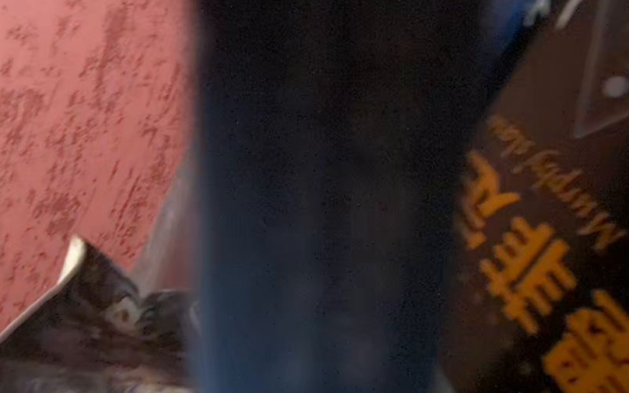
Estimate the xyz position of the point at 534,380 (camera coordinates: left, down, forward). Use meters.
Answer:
(-0.062, 0.047, 0.166)

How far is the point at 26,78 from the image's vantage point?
54.2 centimetres

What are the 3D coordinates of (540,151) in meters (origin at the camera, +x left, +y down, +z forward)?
(-0.071, -0.015, 0.173)

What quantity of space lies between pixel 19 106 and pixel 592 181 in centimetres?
58.0

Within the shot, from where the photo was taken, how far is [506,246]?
0.590 feet

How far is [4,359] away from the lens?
291 mm

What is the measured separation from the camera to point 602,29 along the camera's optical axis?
0.160 meters

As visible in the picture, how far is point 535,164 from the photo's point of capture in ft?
0.571

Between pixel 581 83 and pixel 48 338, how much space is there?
0.311 meters

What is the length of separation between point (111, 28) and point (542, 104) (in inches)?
19.42

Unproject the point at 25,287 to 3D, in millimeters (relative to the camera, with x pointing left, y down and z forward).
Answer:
(393, 112, 707)

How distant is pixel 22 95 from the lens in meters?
0.550

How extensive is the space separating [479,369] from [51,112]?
1.795 ft

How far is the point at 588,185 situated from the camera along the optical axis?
0.160 m

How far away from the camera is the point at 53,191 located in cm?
63.6

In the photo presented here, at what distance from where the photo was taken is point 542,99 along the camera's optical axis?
0.568 ft
